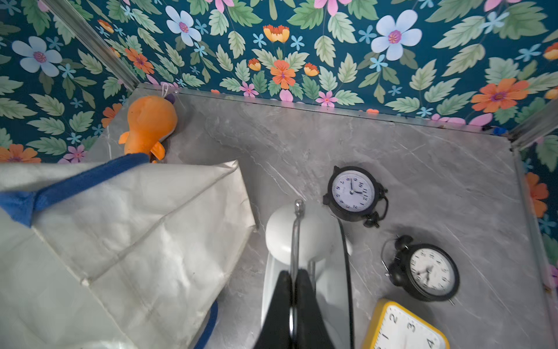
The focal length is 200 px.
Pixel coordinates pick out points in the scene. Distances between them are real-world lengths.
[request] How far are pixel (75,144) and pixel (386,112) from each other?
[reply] ~95.7 cm
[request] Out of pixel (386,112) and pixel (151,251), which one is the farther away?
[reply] Pixel (386,112)
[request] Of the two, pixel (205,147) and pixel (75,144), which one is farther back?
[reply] Pixel (75,144)
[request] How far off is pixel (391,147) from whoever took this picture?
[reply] ~47.6 cm
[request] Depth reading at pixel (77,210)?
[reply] ~18.7 cm
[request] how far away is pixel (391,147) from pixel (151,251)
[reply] ~50.1 cm
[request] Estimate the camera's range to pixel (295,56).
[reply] ~45.9 cm
